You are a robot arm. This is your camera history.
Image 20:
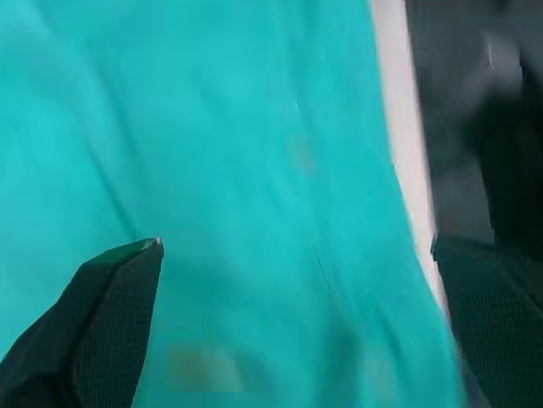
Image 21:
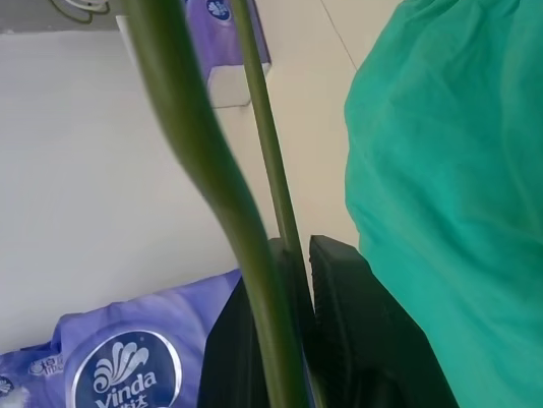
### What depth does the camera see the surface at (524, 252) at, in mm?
About 149 mm.

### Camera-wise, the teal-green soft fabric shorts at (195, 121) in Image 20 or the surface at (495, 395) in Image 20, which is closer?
The surface at (495, 395) in Image 20.

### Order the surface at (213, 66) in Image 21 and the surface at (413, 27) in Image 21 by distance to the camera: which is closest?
The surface at (413, 27) in Image 21.

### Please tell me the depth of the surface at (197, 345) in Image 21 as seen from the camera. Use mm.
About 396 mm.

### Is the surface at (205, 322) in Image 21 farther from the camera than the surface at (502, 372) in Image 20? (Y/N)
Y.

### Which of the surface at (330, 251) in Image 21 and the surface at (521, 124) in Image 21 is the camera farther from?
The surface at (521, 124) in Image 21.

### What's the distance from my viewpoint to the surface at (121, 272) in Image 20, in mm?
About 77 mm.

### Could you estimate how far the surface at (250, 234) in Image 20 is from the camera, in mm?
About 155 mm.

